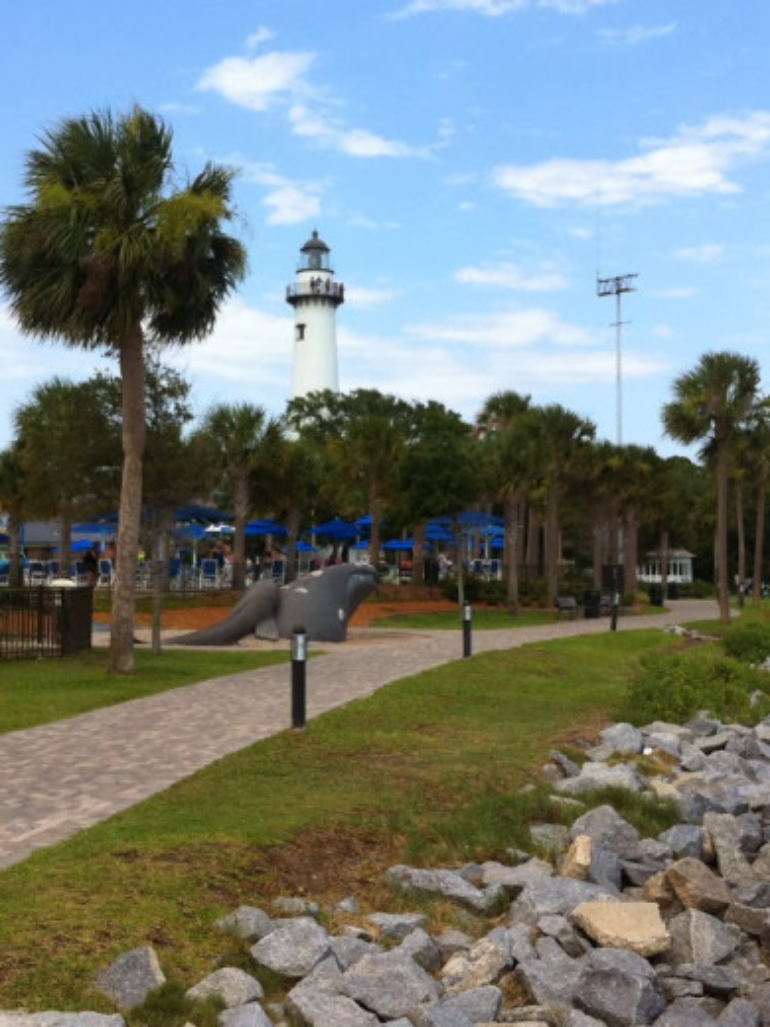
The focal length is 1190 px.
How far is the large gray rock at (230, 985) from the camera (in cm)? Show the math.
Edge pixels: (187, 998), (258, 980)
True span ≈ 34.6 cm
Span in the image = √((258 − 187)² + (998 − 980)²) = 73 px
Distance from the camera = focal length × true span ÷ span in the image = 1190 × 34.6 ÷ 73 = 564.0 cm
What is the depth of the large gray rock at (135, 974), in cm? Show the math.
Edge pixels: (104, 995), (156, 952)
True span ≈ 32.2 cm
Span in the image = √((156 − 104)² + (995 − 952)²) = 67 px
Distance from the camera = focal length × true span ÷ span in the image = 1190 × 32.2 ÷ 67 = 571.9 cm
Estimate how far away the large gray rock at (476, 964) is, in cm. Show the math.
Edge pixels: (442, 987), (509, 950)
True span ≈ 41.8 cm
Span in the image = √((509 − 442)² + (987 − 950)²) = 77 px
Distance from the camera = focal length × true span ÷ span in the image = 1190 × 41.8 ÷ 77 = 646.0 cm
